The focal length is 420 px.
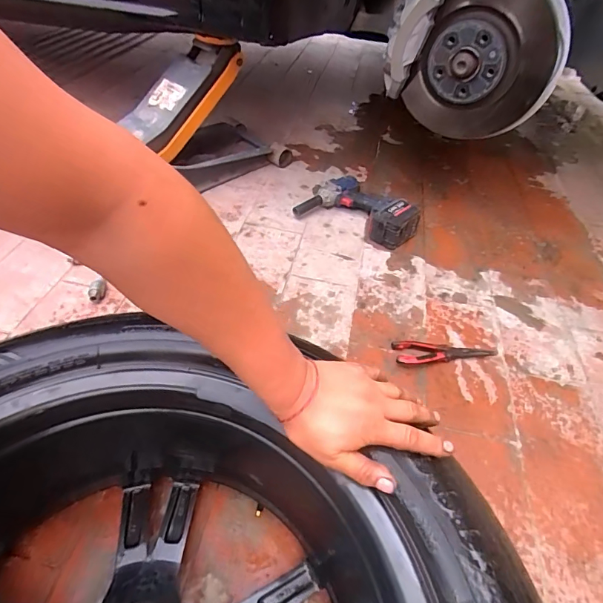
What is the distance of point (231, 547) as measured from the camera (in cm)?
58.1

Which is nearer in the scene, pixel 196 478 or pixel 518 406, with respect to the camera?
pixel 196 478

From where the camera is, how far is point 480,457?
69.0 cm

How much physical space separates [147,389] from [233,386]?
9.3 cm

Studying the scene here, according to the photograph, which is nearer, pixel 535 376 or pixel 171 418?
pixel 171 418

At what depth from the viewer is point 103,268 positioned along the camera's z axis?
10.59 inches

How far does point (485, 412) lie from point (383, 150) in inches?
40.87

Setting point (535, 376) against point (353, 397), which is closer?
point (353, 397)

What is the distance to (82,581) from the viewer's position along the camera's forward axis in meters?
0.545

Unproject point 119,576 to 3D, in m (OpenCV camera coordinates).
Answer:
(-0.207, 0.311, 0.497)

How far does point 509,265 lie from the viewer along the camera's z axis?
1038mm

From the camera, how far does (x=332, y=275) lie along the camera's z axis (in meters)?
0.962

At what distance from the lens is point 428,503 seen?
0.382m

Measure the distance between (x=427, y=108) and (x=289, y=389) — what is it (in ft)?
3.058

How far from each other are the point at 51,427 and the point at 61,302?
47.6 cm

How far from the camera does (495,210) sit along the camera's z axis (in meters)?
1.216

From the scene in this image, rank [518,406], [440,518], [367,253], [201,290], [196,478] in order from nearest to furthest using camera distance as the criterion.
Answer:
[201,290]
[440,518]
[196,478]
[518,406]
[367,253]

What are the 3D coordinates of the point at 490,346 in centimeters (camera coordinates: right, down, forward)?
(38.4, 9.0, 85.4)

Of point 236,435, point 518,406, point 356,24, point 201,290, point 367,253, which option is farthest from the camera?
point 356,24

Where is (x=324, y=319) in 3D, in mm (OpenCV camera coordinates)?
(48, 35, 869)

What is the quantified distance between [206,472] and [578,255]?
106.3 centimetres

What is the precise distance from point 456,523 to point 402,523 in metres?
0.046

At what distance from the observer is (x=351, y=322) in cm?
86.7
